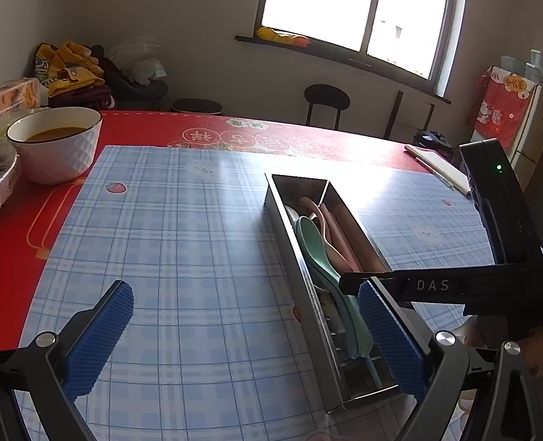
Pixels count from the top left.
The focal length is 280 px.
Q1. What's the distance from my viewpoint to pixel (334, 376) in cm?
A1. About 15.5 cm

Q2. How far does the camera sit from pixel (101, 283) in cm?
A2. About 20.6 cm

Q3. At what distance from the camera does pixel (253, 78) appear in cm?
A3. About 122.1 cm

Q4. distance camera pixel (43, 228)
(in cm)
A4. About 22.8 cm

Q5. In this photo, does pixel (333, 167) lie less than 20 cm from the point the shot was taken from? Answer yes or no.
A5. No

Q6. Along the viewing direction, how far away is pixel (296, 344) in cm?
A6. About 21.0 cm

